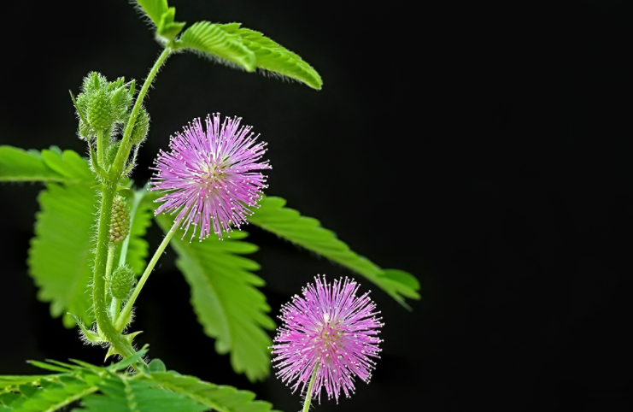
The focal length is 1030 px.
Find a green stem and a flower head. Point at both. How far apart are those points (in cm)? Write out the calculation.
Green stem: pixel (101, 277), depth ≈ 15.6 cm
Flower head: pixel (211, 175), depth ≈ 16.5 cm
Offset in the image plane ≈ 2.2 cm
Depth offset = 16.5 - 15.6 = 0.9 cm
Total distance = √(offset in the image plane² + depth offset²) = √(2.2² + 0.9²) = 2.4 cm
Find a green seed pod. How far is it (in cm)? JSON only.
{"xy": [120, 220], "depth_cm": 16.5}
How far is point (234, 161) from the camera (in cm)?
16.8
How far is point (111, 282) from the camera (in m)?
0.159
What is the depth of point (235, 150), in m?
0.170
